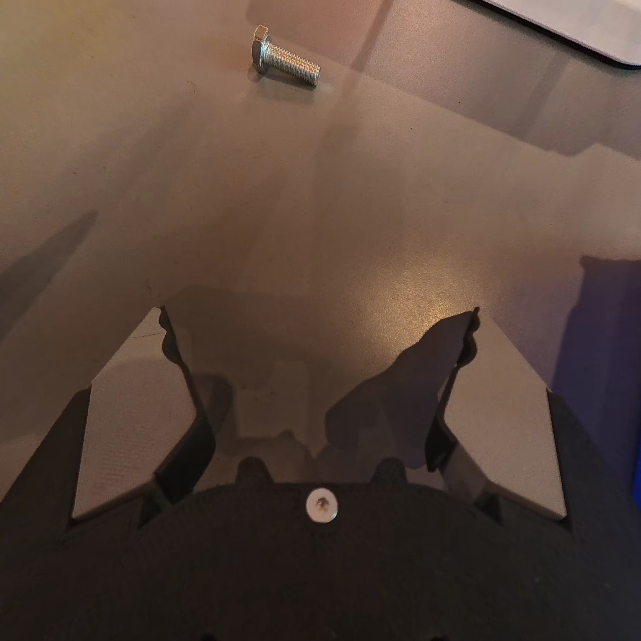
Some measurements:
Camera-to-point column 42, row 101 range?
155 mm
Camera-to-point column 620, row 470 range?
131 mm
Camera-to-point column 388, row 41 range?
164 mm
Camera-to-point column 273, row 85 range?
159 mm
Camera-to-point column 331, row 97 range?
159 mm
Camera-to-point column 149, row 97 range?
157 mm
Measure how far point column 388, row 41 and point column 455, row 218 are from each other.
120 mm
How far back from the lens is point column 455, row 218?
149 mm
